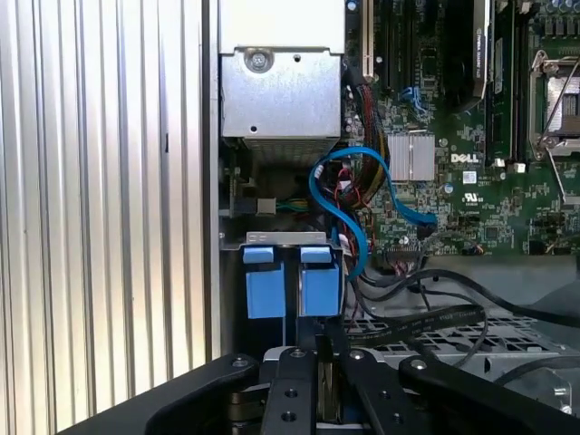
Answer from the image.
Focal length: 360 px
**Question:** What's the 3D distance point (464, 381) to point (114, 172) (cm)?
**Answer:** 34.8 centimeters.

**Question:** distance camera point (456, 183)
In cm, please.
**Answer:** 33.8 centimeters.

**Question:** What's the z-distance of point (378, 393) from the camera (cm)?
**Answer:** 8.2 centimeters.

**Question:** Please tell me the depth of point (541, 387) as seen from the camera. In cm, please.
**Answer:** 22.2 centimeters.

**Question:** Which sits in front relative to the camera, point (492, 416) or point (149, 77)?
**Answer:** Point (492, 416).

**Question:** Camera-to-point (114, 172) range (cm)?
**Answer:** 34.8 centimeters.

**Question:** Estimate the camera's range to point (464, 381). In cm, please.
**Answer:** 8.7 centimeters.

